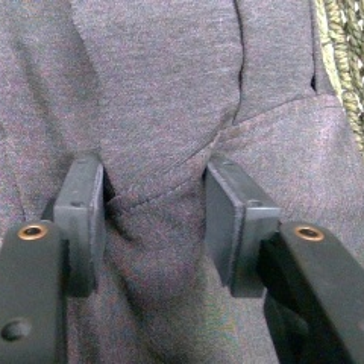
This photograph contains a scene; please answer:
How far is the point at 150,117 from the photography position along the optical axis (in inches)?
4.34

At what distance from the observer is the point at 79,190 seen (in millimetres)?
81

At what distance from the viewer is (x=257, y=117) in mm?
110

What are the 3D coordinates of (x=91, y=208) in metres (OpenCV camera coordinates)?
(-0.021, 0.006, 0.075)

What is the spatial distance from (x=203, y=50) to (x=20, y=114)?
62 millimetres

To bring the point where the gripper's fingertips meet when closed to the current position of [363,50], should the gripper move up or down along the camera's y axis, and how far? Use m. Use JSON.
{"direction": "up", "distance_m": 0.064}

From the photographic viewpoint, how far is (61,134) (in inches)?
3.82

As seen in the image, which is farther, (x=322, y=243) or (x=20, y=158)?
(x=20, y=158)

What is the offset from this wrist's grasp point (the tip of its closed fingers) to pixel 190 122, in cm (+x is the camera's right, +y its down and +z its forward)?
(1.4, -1.5, 0.1)

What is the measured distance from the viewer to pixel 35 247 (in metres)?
0.06

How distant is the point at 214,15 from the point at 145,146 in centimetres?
5.2

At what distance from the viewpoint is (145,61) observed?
0.11m

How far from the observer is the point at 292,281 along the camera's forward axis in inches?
2.63

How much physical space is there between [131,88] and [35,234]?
0.06 m

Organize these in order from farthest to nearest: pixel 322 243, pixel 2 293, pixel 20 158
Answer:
pixel 20 158
pixel 322 243
pixel 2 293

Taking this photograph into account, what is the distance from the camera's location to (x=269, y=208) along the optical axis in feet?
0.26

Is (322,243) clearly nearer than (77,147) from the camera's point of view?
Yes

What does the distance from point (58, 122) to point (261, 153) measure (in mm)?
65

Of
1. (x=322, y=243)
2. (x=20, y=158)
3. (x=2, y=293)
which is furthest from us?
(x=20, y=158)

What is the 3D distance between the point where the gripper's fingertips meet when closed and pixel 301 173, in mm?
50

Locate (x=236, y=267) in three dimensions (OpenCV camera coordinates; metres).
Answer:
(0.013, 0.021, 0.083)

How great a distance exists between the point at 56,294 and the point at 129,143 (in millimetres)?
56

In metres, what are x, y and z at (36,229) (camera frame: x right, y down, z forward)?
(-0.032, 0.011, 0.069)

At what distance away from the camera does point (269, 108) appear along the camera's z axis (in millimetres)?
111

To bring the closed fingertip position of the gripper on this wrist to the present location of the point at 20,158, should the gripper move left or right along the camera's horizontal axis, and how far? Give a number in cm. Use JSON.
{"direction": "left", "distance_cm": 3.7}

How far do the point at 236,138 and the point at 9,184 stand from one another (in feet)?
0.24
